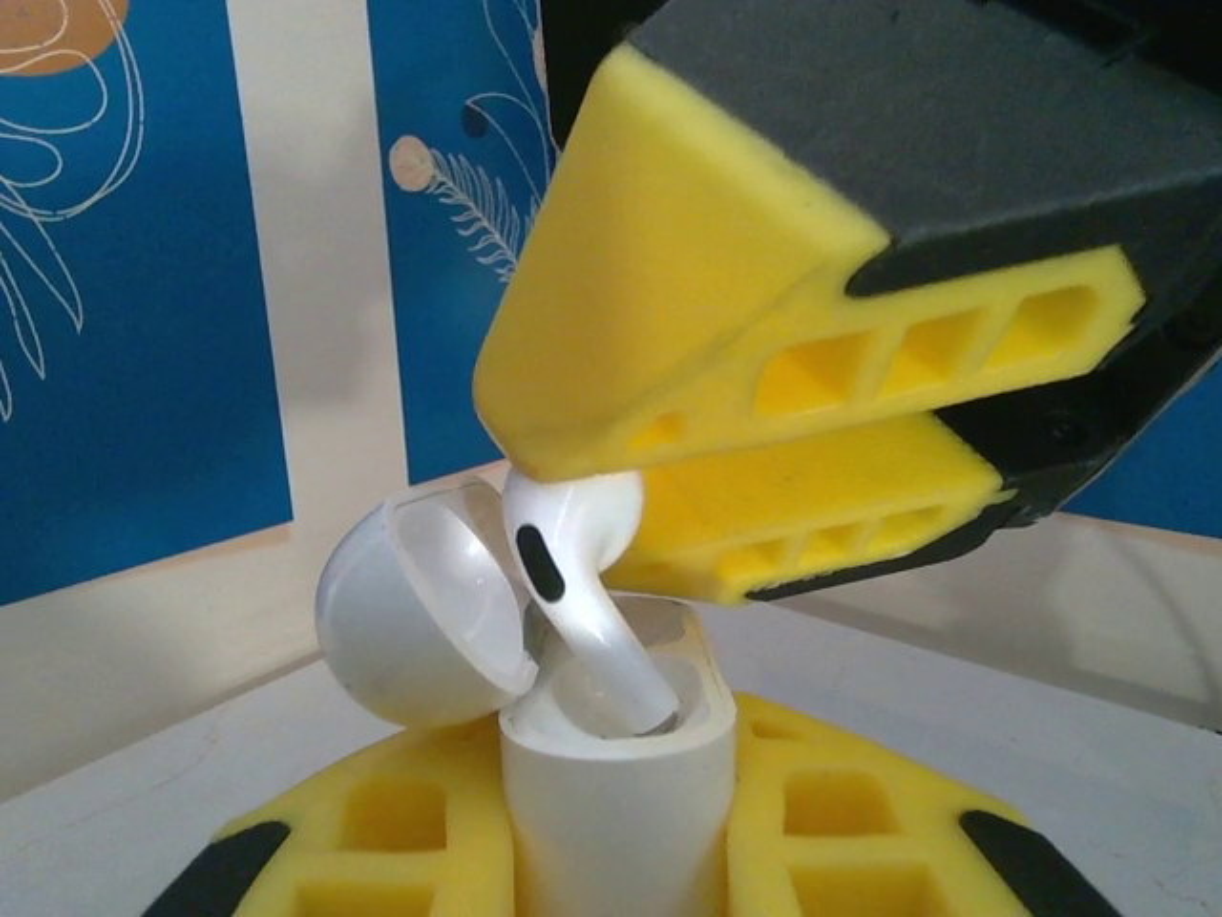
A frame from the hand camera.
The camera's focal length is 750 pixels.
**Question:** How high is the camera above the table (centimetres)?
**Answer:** 34.2 centimeters

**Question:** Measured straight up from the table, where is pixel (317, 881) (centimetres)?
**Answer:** 30.0 centimeters

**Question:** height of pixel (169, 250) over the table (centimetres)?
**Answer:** 35.6 centimeters

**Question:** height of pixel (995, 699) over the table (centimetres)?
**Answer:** 0.0 centimeters

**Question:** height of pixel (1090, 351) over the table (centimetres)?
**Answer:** 33.4 centimeters

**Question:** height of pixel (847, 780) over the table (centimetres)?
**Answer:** 29.8 centimeters

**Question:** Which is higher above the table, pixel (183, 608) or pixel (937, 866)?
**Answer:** pixel (937, 866)

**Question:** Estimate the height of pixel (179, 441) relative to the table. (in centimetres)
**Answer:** 21.4 centimeters

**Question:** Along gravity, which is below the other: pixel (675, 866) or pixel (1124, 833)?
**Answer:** pixel (1124, 833)

